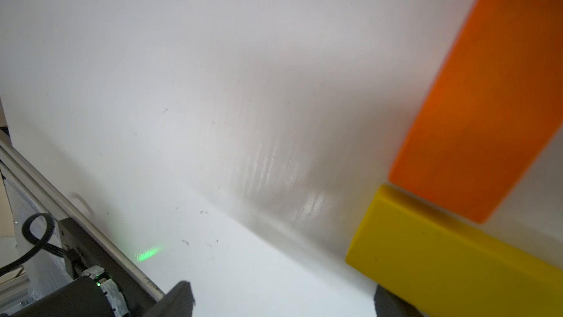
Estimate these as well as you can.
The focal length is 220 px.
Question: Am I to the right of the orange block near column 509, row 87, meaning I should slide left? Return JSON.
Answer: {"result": false}

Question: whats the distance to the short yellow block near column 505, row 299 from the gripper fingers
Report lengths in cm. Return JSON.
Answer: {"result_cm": 7.6}

